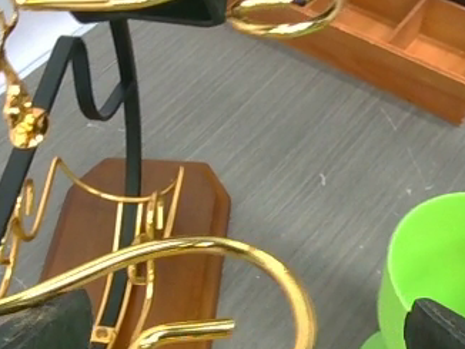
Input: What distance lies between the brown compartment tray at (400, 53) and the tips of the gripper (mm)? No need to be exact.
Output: Looks like 401 mm.
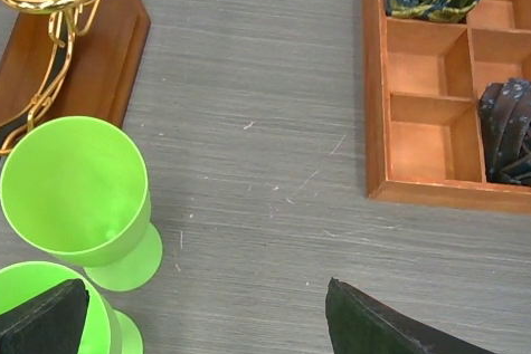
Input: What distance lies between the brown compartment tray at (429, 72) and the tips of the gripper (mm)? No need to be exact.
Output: Looks like 436 mm.
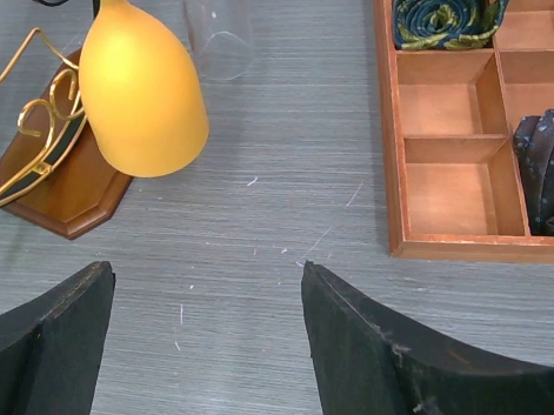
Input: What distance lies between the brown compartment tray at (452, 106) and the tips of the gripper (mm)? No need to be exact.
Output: Looks like 374 mm.
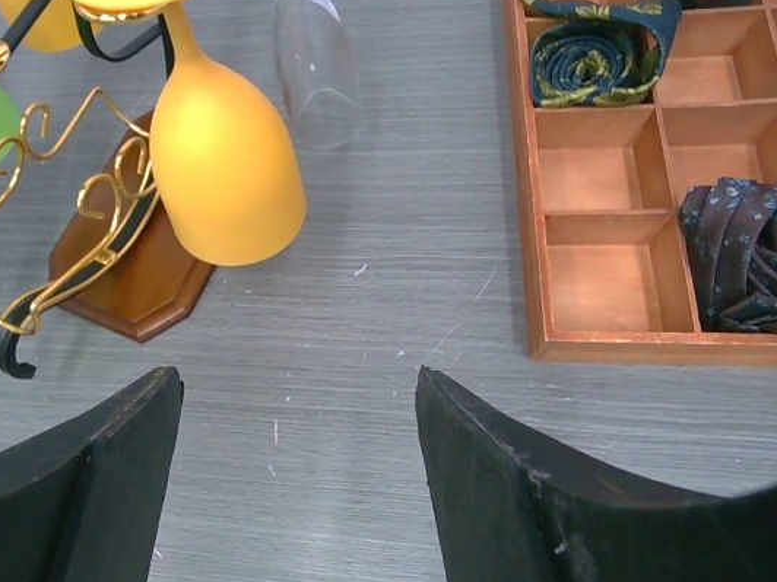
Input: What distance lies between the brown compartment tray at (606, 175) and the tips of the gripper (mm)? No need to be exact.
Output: Looks like 382 mm.
